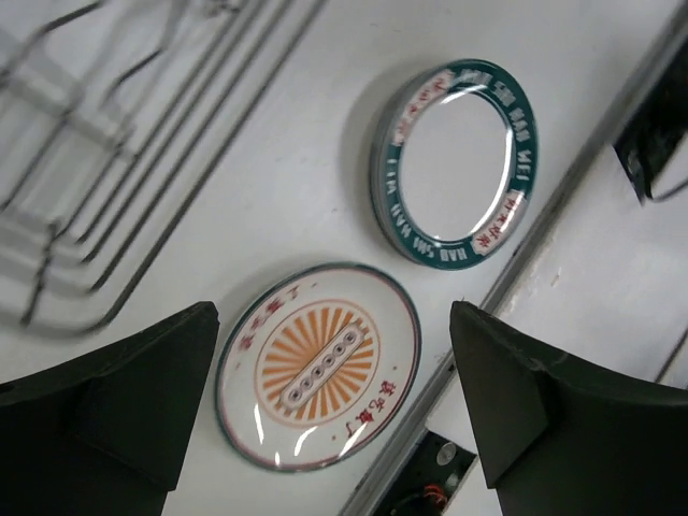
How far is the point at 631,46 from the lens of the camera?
482 mm

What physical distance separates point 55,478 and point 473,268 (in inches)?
16.70

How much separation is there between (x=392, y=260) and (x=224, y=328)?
0.535 ft

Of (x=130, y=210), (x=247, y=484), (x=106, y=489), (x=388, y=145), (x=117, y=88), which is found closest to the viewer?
(x=106, y=489)

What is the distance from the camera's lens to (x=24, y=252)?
0.257 meters

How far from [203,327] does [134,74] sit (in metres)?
0.205

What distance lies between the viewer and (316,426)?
40.1 cm

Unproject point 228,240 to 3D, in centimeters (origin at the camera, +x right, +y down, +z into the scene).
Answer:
(-8.9, -1.8, 31.6)

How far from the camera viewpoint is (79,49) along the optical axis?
0.244 meters

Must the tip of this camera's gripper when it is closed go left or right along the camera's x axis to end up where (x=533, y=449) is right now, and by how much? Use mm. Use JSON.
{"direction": "right", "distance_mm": 42}

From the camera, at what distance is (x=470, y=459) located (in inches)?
20.95

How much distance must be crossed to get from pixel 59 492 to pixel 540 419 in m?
0.086

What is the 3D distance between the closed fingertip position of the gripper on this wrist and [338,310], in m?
0.230

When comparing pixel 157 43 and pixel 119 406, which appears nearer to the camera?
pixel 119 406

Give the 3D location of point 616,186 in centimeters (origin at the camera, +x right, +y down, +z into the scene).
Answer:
(34.4, -9.9, 53.2)

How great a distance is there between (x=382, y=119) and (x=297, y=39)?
0.089 meters

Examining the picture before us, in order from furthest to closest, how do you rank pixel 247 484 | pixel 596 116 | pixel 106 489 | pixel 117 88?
pixel 596 116, pixel 247 484, pixel 117 88, pixel 106 489

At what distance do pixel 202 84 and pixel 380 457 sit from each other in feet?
1.306

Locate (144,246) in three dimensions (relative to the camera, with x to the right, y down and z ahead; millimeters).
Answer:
(-140, -12, 289)

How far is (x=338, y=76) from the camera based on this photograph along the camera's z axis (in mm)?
324

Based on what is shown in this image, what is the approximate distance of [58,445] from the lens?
68mm

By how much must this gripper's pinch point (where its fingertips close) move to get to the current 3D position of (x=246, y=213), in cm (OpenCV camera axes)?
(-7.0, -5.4, 16.8)

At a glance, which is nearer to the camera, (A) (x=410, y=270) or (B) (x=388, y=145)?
(B) (x=388, y=145)

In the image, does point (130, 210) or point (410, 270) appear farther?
point (410, 270)

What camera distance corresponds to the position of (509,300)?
0.489 m

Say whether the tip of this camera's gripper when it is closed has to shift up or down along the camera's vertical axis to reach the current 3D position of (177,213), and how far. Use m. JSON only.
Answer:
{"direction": "up", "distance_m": 0.052}

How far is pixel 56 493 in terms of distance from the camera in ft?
0.232
